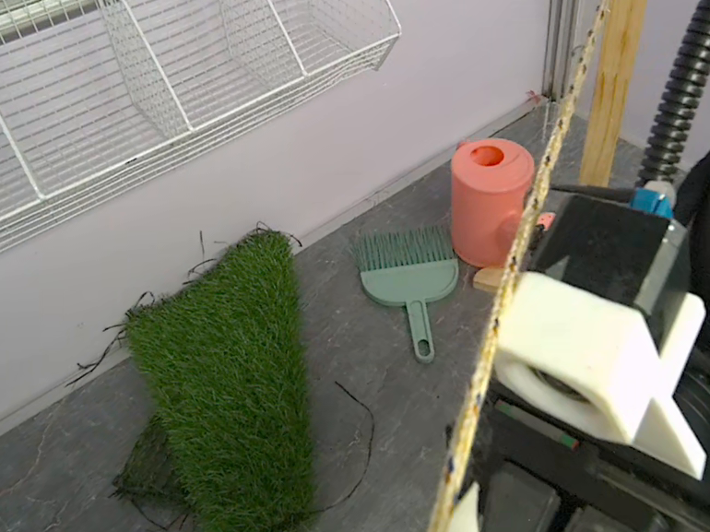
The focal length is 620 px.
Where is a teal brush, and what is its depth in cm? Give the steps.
Pixel: (408, 268)
Endpoints: (381, 303), (458, 279)
Apparent size = √((458 - 381)² + (303 - 279)²) = 81 px
Physical size ≈ 9.7 cm
Distance from the camera = focal length · physical size / apparent size = 620 · 9.7 / 81 = 74.2 cm
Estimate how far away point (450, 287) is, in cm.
74.1
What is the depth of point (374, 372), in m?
0.674
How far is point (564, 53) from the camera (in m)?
0.954
